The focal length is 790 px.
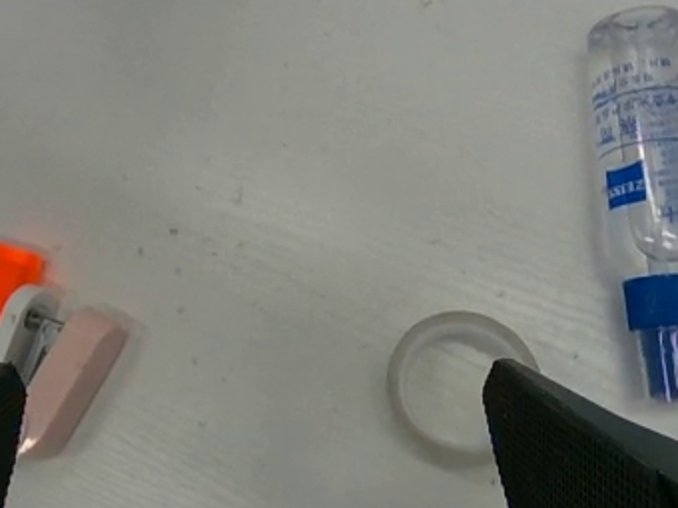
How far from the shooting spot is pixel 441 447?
0.898 ft

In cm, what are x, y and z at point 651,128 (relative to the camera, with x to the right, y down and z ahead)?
(9.9, -4.0, 26.1)

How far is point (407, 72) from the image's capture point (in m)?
0.309

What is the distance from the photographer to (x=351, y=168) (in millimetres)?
303

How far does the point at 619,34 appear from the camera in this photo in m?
0.273

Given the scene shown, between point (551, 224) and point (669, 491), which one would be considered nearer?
point (669, 491)

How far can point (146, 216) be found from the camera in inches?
12.23

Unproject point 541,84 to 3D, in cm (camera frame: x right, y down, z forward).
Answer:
(7.4, -6.3, 30.1)

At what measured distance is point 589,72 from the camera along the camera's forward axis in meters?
0.290

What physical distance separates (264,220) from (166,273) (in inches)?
1.73

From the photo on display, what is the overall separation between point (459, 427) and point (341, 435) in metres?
0.041

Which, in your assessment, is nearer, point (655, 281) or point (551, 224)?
point (655, 281)

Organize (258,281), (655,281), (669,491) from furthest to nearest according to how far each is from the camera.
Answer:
1. (258,281)
2. (655,281)
3. (669,491)

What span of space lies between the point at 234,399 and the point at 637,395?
139 millimetres

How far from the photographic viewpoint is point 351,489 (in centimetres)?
27.6

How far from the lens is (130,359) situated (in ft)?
0.976

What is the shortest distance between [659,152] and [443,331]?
3.57 inches
